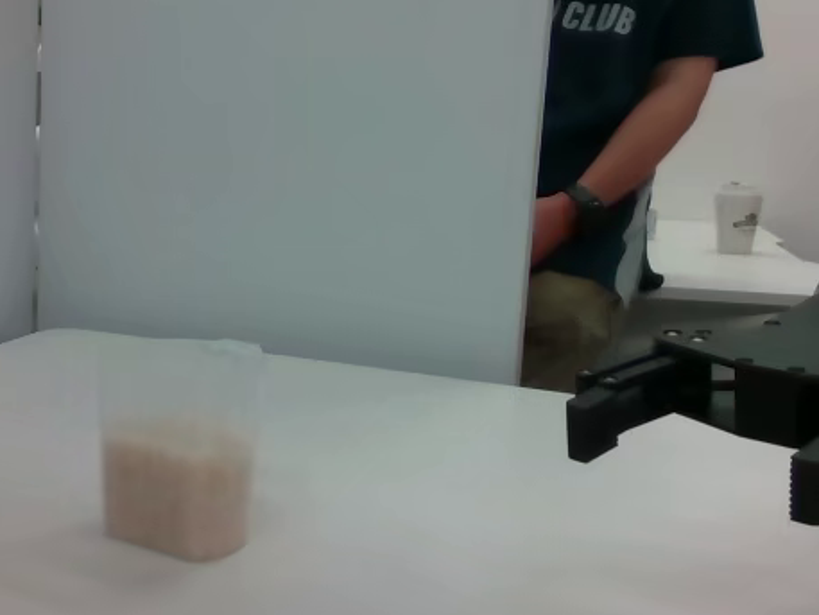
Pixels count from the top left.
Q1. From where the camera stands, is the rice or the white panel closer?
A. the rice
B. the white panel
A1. A.

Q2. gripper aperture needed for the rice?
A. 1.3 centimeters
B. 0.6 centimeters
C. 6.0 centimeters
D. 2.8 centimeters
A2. C.

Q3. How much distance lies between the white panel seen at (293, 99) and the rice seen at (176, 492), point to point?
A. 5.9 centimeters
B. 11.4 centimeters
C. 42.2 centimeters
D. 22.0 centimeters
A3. C.

